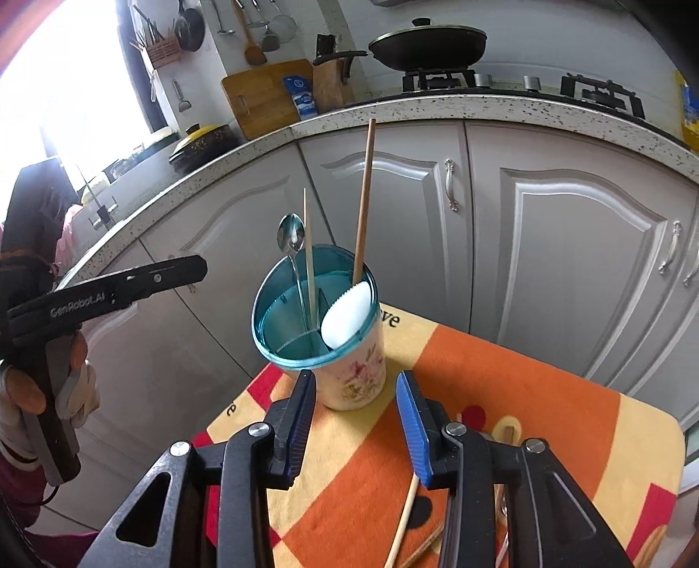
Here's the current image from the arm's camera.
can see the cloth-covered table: yes
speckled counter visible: yes
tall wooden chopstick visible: yes
